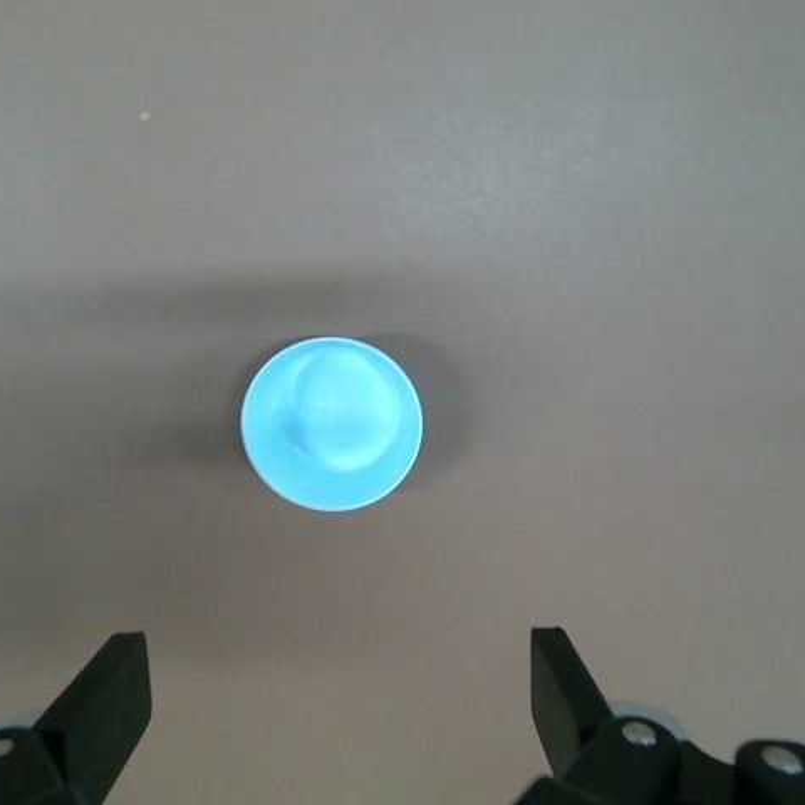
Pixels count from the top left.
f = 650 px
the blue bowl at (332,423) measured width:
0.13 m.
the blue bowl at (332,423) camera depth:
0.48 m.
